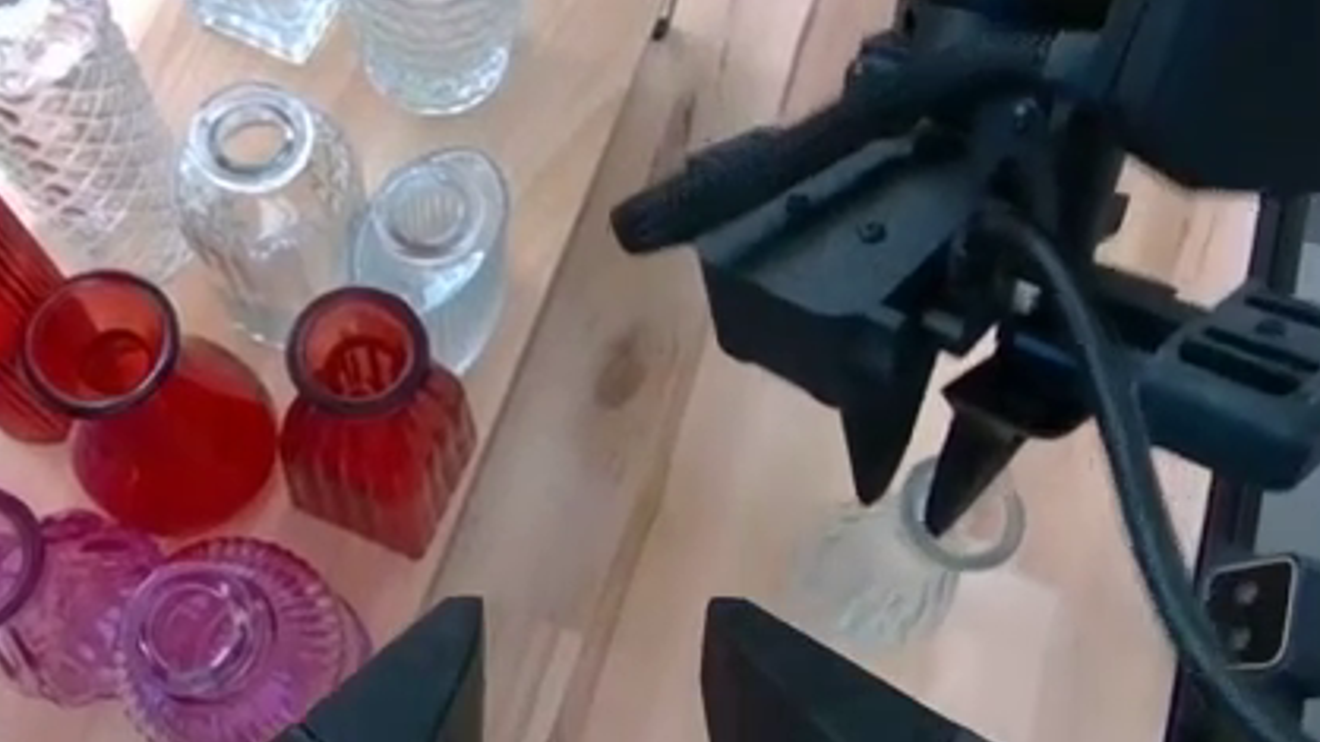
- the small red vase at pixel <168, 399> width (real) (cm): 6
- distance camera to the ribbed pink vase at pixel <238, 642> (cm): 24
- the small red vase at pixel <168, 399> distance from viewpoint (cm): 30
